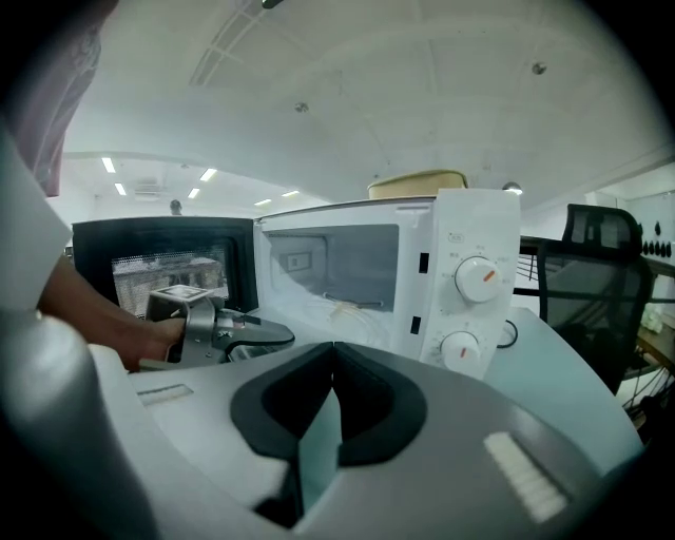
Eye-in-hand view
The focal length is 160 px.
Comparing the spot at x=360, y=161 with the spot at x=410, y=143, the nearer to the camera is the spot at x=410, y=143.
distance from the spot at x=288, y=172 to the spot at x=377, y=229 is roughly 12 ft
The depth of the spot at x=288, y=172 is 10 ft.
The estimated distance from the spot at x=360, y=161 to the dials at x=477, y=282 is 14 ft.
Of the dials at x=477, y=282 and the spot at x=377, y=229, the shallower in depth is the dials at x=477, y=282.
